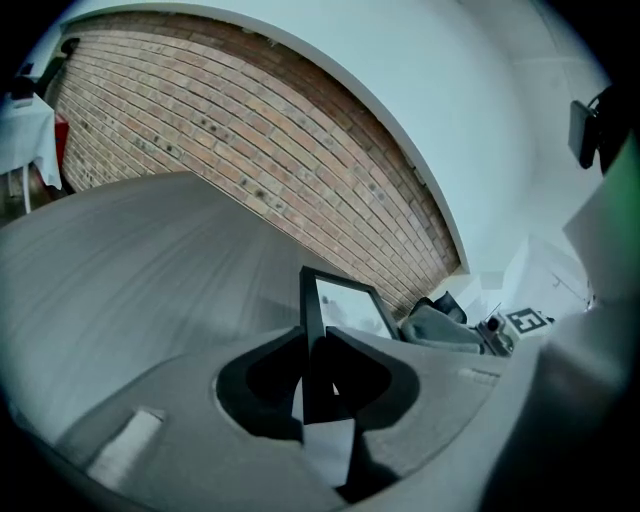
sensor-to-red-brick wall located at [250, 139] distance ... 509 millimetres.
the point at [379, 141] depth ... 581 millimetres.
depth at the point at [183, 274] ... 228 millimetres.
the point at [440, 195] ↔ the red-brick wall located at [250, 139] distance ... 940 millimetres.
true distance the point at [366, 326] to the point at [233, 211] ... 600 millimetres.
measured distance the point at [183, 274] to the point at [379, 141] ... 859 millimetres.
